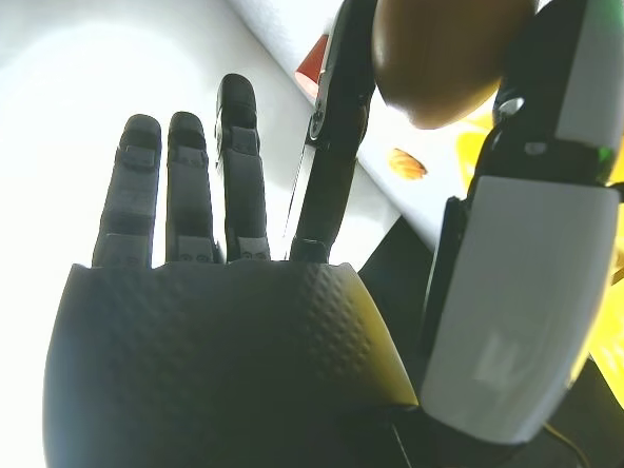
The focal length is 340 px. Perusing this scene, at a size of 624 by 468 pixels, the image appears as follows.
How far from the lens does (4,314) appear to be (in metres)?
0.283

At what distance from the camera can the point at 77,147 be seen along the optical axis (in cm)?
27.2

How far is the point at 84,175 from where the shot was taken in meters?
0.283

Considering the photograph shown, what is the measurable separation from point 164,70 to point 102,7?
62mm

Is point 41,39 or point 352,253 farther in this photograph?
point 352,253

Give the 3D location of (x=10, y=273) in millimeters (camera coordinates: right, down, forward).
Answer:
(-262, 34, 276)

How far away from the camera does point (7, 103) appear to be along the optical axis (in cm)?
23.9

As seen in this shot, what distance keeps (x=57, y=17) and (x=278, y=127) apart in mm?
214

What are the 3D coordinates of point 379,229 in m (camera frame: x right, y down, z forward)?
(0.123, -0.008, 0.610)

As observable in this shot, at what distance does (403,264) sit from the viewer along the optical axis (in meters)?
0.720

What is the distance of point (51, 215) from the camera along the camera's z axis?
0.915 feet

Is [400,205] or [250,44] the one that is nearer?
[250,44]

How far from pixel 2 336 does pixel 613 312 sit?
1.566 feet

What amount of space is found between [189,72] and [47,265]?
216mm

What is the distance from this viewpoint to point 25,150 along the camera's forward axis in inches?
9.98

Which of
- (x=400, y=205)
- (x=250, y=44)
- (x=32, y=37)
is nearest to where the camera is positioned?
(x=32, y=37)

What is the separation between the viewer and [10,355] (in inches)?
11.62

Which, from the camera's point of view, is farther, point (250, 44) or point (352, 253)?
point (352, 253)

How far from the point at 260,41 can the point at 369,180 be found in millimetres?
265

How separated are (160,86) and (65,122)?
0.082m

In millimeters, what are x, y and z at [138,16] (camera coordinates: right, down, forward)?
(-146, -183, 273)

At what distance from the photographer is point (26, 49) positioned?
238 millimetres

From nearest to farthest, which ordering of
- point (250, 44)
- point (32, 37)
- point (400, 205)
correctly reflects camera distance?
point (32, 37)
point (250, 44)
point (400, 205)
